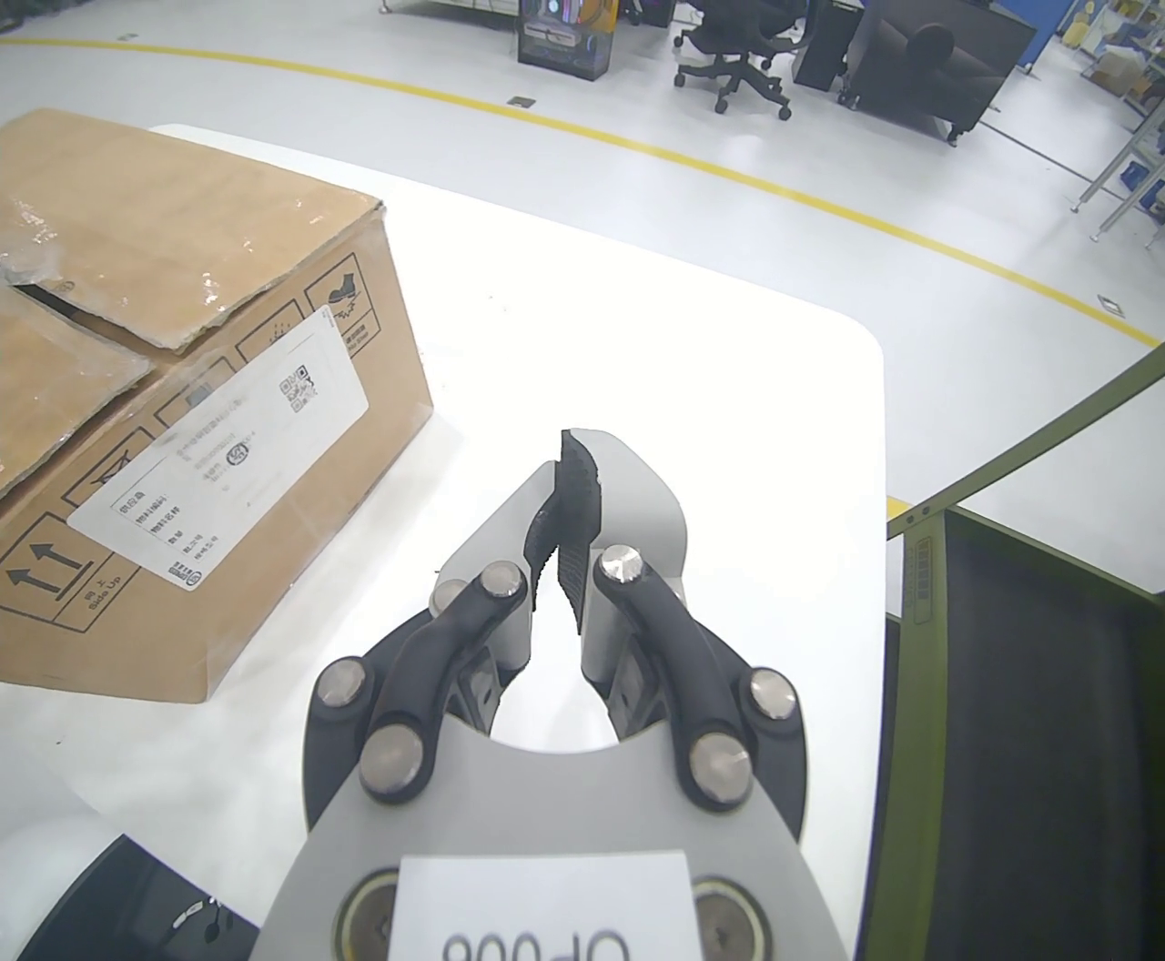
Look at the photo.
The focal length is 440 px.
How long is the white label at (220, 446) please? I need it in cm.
12.7 centimetres.
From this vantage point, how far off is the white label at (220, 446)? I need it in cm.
18.2 centimetres.
